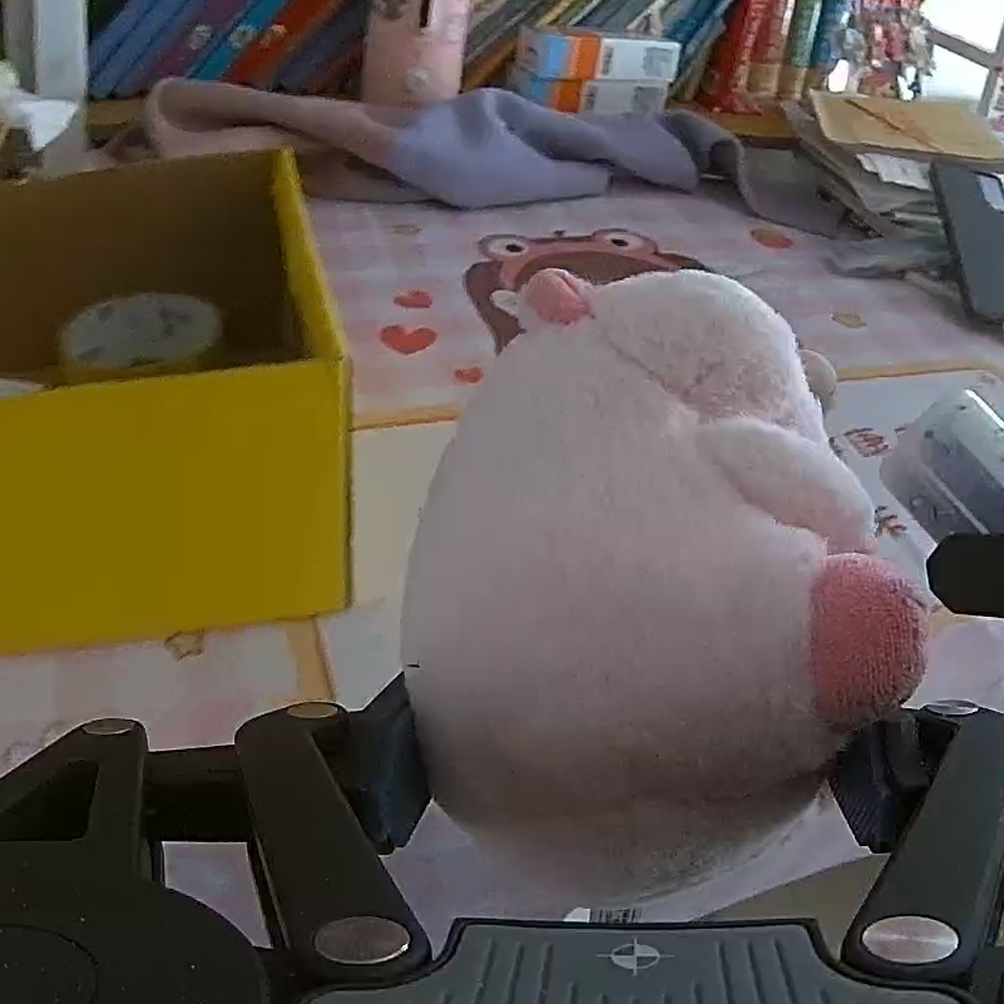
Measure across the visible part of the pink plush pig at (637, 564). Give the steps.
Actual size ≈ 6.0 cm
Endpoints: (407, 680), (842, 462)
Size in pixels = √((842 − 407)² + (680 − 462)²) = 487 px
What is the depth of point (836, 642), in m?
0.097
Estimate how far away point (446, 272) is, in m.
0.609
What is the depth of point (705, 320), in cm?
12.4
